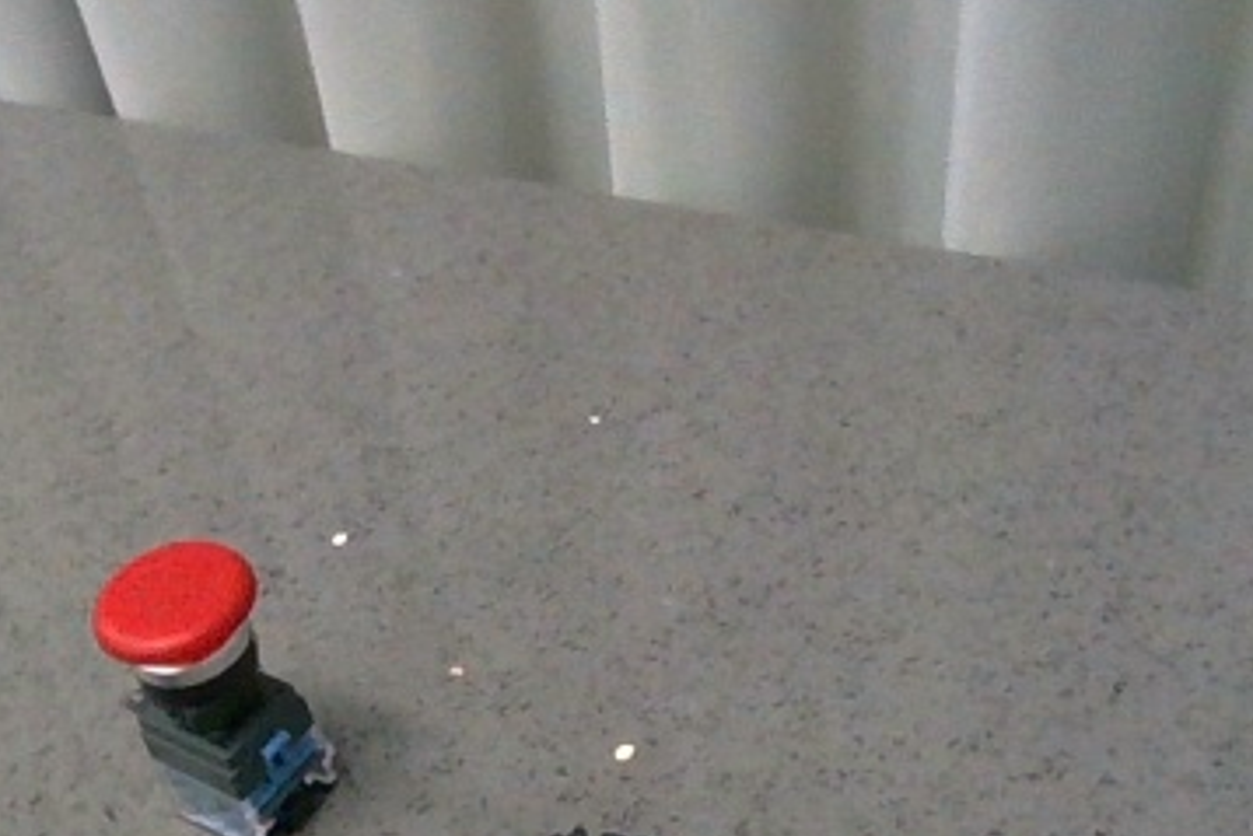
One statement says the red cap seen at (x=180, y=599) is right of the image centre; another says it is left. Which should be accepted, the first or the second?
Answer: the second
Suppose the picture is shown in a mirror. Does the red cap seen at (x=180, y=599) then appear on the right?
Answer: yes
